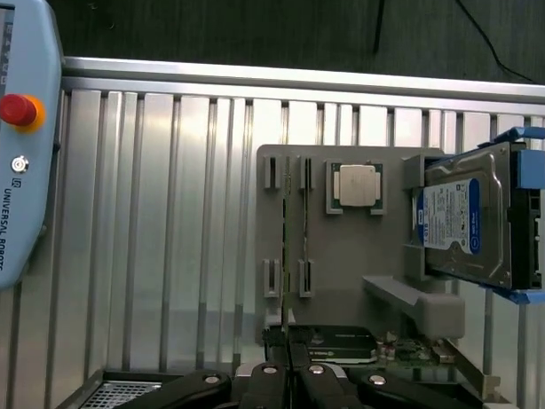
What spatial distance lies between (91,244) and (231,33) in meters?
1.09

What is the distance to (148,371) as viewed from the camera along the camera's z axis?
36.7 centimetres

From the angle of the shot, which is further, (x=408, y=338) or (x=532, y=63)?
(x=532, y=63)

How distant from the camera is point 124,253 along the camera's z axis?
37.3 cm

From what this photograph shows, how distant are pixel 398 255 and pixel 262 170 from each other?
17.5 centimetres

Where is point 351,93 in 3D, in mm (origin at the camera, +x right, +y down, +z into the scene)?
(88, -124, 395)

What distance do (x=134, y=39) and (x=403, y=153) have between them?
116.8 centimetres

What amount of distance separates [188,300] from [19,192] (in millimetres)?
197

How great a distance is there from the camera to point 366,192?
36.8cm

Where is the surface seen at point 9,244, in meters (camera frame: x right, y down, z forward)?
(-0.254, 0.039, 0.330)

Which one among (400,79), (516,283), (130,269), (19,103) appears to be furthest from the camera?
(400,79)

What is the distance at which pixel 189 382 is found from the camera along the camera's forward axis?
0.10 m

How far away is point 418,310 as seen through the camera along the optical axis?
0.25 metres

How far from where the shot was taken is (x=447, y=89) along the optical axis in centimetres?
39.9

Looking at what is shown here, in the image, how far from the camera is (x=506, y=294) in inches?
9.51

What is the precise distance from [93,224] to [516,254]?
38.3cm

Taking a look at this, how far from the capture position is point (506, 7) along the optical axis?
133.1 cm

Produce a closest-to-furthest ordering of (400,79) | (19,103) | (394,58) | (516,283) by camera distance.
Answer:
(516,283), (19,103), (400,79), (394,58)

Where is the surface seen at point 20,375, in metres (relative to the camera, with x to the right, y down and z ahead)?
(-0.266, 0.181, 0.359)

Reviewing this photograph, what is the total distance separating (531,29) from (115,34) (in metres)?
1.53

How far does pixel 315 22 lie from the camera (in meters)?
1.27

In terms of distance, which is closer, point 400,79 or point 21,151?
point 21,151

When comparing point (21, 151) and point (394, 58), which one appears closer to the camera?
point (21, 151)
